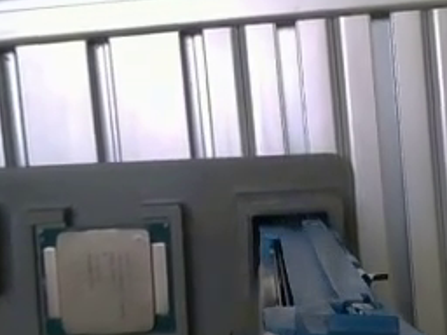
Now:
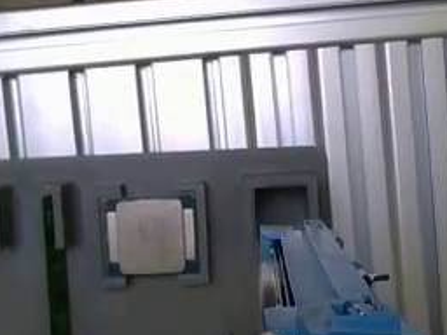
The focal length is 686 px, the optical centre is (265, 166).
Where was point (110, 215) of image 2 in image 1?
[49, 251]
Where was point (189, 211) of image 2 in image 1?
[160, 247]
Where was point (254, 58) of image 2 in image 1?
[251, 31]
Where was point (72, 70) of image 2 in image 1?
out of view
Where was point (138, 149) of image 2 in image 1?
[92, 158]
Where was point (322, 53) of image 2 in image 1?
[345, 24]
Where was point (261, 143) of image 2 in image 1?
[261, 151]
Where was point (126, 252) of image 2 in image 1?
[71, 303]
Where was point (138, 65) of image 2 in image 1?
[91, 41]
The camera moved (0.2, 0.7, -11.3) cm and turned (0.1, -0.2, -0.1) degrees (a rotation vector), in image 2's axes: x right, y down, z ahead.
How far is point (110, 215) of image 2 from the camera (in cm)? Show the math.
Same point in image 1: (49, 251)
Lens distortion: small
With the camera's turn undone = (49, 251) rotated by (-0.1, 0.2, 0.1) degrees = (51, 252)
Shift in x = 51 - 110 = -59 px
Pixels from centre = 51 - 265 = -214 px
Depth = (focal length · move right - pixels from centre · move ahead) / shift = (686 · 0.2 - (-214) · (-11.3)) / (-59) = (137.2 - 2418.2) / (-59) = -2281 / (-59) = 38.7 cm
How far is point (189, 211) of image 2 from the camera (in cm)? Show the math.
Same point in image 1: (160, 247)
Lens distortion: small
With the camera's turn undone = (160, 247) rotated by (-0.1, 0.2, 0.1) degrees = (162, 248)
Shift in y = 248 - 211 = 37 px
Pixels from centre = 248 - 166 = 82 px
Depth = (focal length · move down - pixels from centre · move ahead) / shift = (686 · 0.7 - 82 · (-11.3)) / 37 = (480.2 - (-926.6)) / 37 = 1406.8 / 37 = 38.0 cm
